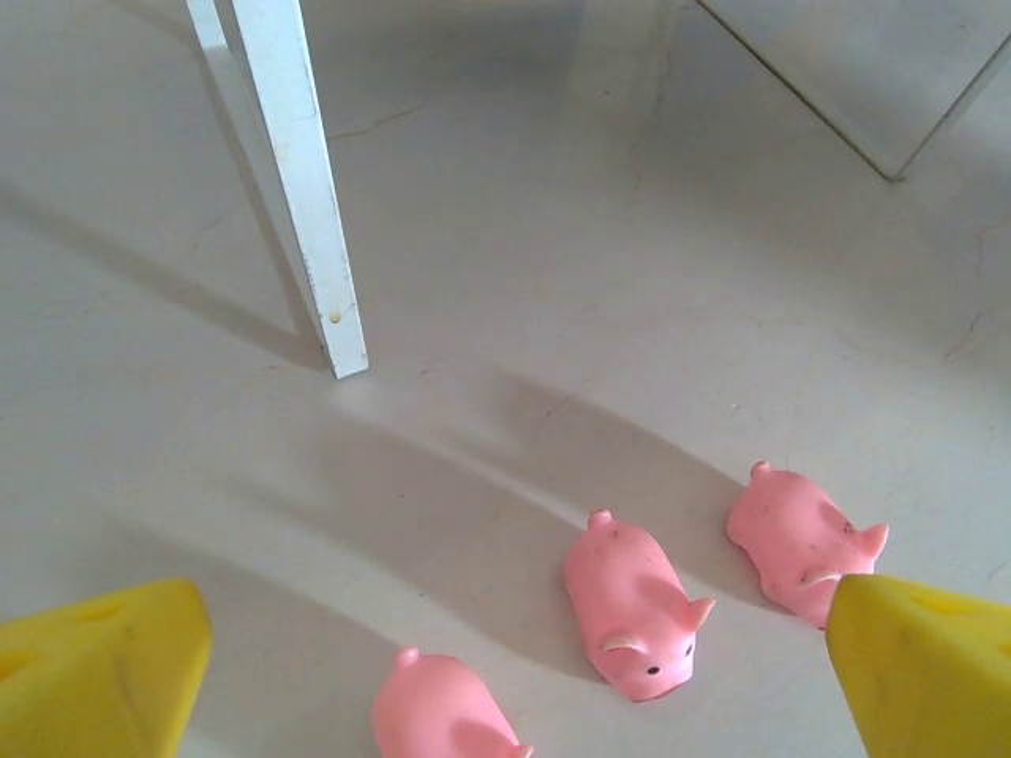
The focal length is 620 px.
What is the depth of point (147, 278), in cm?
22.6
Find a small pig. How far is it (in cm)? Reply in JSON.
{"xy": [637, 616], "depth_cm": 15.8}
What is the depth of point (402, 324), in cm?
22.8
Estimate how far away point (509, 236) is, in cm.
25.6
